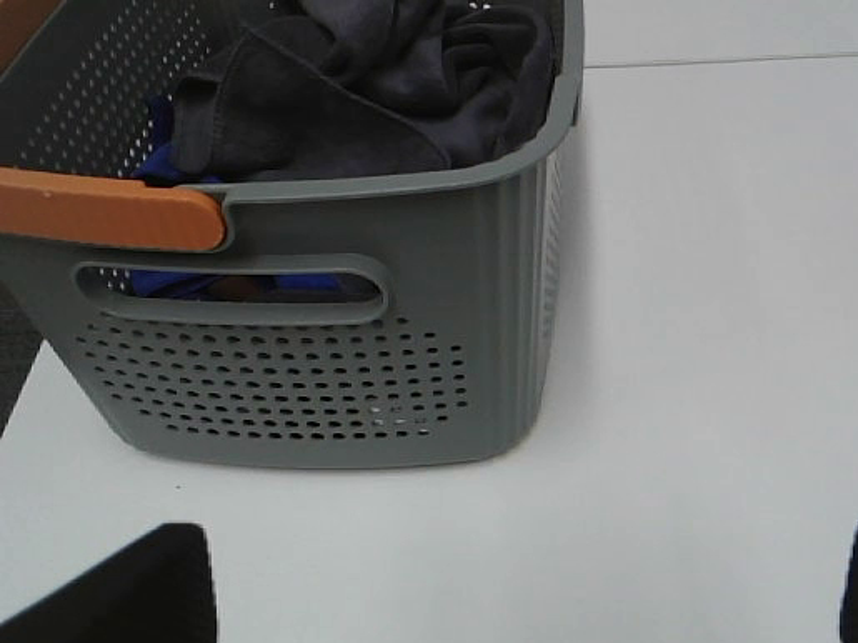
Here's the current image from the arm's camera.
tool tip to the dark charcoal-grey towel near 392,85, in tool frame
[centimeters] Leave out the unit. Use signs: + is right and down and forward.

(-7.8, -5.2, +43.0)

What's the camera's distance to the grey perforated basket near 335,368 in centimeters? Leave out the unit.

36.1

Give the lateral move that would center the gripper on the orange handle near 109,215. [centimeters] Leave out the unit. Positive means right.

-14.2

